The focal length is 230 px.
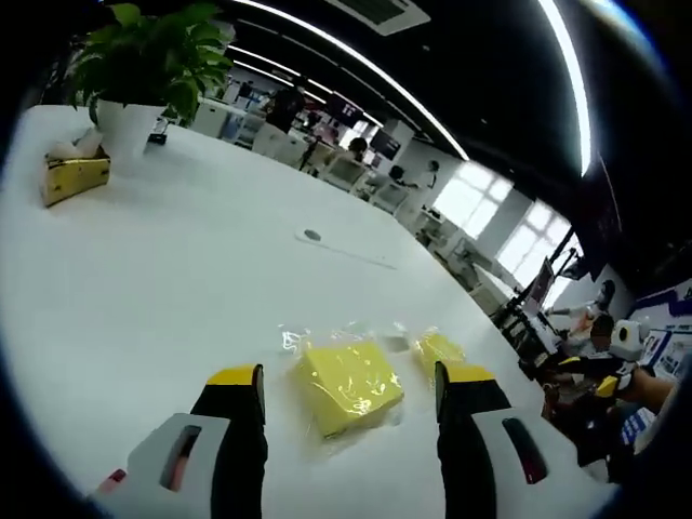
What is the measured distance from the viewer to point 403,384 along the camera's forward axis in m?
0.258

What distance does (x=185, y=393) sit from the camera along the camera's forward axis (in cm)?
11.6

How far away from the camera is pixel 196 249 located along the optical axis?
0.799ft

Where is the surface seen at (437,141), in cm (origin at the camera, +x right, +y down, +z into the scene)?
(250.4, -340.2, 563.2)

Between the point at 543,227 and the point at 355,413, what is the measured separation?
212.82 inches

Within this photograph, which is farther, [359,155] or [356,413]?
[359,155]

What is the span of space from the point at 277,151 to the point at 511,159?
4.293m

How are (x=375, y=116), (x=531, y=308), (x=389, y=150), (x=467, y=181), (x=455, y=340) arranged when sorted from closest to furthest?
(x=455, y=340) < (x=531, y=308) < (x=389, y=150) < (x=467, y=181) < (x=375, y=116)

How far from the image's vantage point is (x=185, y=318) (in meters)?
0.167

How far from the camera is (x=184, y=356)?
140 millimetres

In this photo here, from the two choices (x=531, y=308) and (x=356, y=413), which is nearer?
(x=356, y=413)

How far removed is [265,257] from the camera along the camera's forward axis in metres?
0.318

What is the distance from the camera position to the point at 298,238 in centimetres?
42.8

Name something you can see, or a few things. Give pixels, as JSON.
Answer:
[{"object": "tissue box", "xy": [74, 175]}, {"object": "potted plant", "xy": [146, 65]}]

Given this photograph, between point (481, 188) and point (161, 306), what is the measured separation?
608.0cm

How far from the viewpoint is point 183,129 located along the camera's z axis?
1.963 ft

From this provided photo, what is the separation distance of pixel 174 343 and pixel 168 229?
0.170m

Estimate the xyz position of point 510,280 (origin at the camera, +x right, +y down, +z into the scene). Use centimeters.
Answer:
(333.2, 43.6, 390.3)
